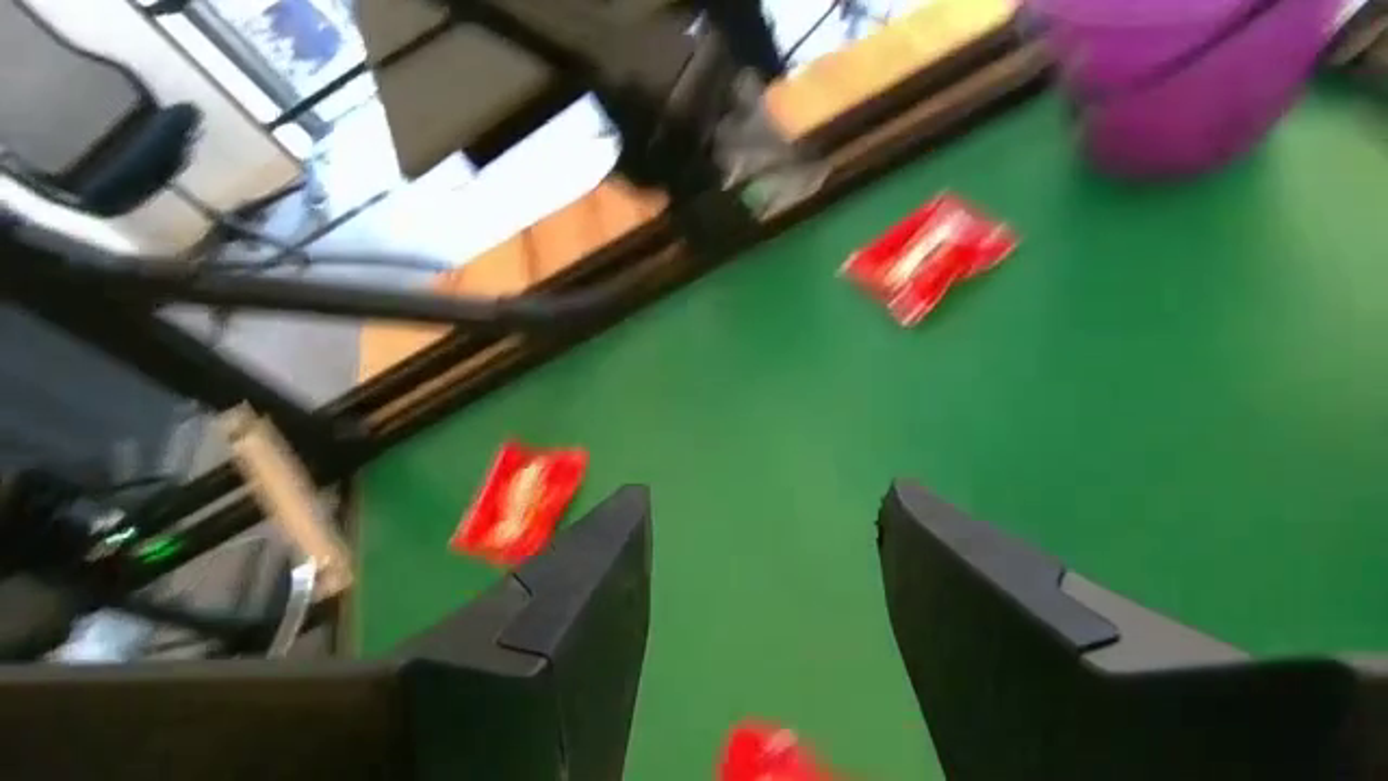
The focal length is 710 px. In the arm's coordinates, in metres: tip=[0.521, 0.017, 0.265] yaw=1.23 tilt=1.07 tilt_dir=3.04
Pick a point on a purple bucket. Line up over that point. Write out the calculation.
Purple bucket: at (1183, 68)
Where the gripper would land: (977, 780)
Offset right in the image ~ 0.171 m
Offset up in the image ~ 0.274 m
Image right, in the arm's axes = (cos(yaw), sin(yaw)) = (cos(1.23), sin(1.23)) = (0.334, 0.942)
Image up, in the arm's axes = (-sin(yaw), cos(yaw)) = (-0.942, 0.334)
Move = offset right * image right + offset up * image up = 0.171 * (0.334, 0.942) + 0.274 * (-0.942, 0.334) = (-0.201, 0.253) m
Target = tip + move = (0.521, 0.017) + (-0.201, 0.253) = (0.320, 0.270) m
Length of the move = sqrt((-0.201)**2 + 0.253**2) = 0.323 m
Already lined up (within 0.02 m)? 0.323 >= 0.02, so no
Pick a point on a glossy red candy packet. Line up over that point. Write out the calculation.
Glossy red candy packet: at (760, 747)
Where the gripper would land: (977, 780)
Offset right in the image ~ -0.096 m
Offset up in the image ~ 0.020 m
Image right, in the arm's axes = (cos(yaw), sin(yaw)) = (cos(1.23), sin(1.23)) = (0.334, 0.942)
Image up, in the arm's axes = (-sin(yaw), cos(yaw)) = (-0.942, 0.334)
Move = offset right * image right + offset up * image up = -0.096 * (0.334, 0.942) + 0.020 * (-0.942, 0.334) = (-0.051, -0.084) m
Target = tip + move = (0.521, 0.017) + (-0.051, -0.084) = (0.470, -0.067) m
Length of the move = sqrt((-0.051)**2 + (-0.084)**2) = 0.098 m
Already lined up (within 0.02 m)? 0.098 >= 0.02, so no
